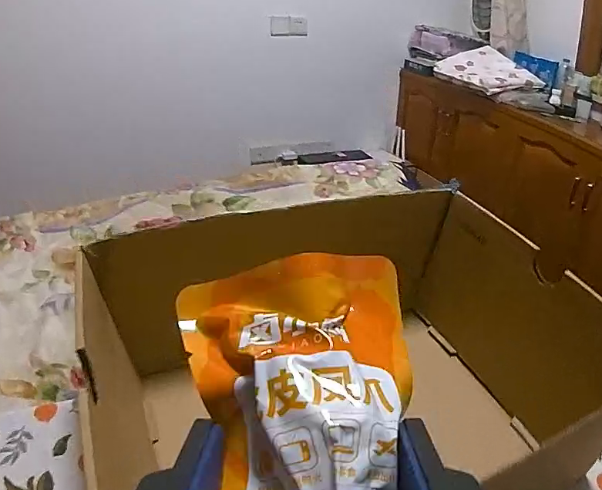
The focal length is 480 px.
Depth to the orange-and-white plastic snack pouch located at 315,476, please.
[A] 0.10 meters
[B] 0.05 meters
Answer: [A] 0.10 meters
What is the depth value of pixel 9,153?
[A] 2.44 meters
[B] 1.68 meters
Answer: [B] 1.68 meters
Identify whichever of pixel 368,92 and pixel 65,184 lies farther from the camera.
[A] pixel 368,92
[B] pixel 65,184
Answer: [A] pixel 368,92
Of the two, pixel 203,262 and pixel 113,108, which is closest to the camera?
[A] pixel 113,108
[B] pixel 203,262
Answer: [B] pixel 203,262
Between pixel 113,108 and the orange-and-white plastic snack pouch located at 315,476, how far is it?
[A] 1.35 meters
[B] 1.97 meters
Answer: [B] 1.97 meters
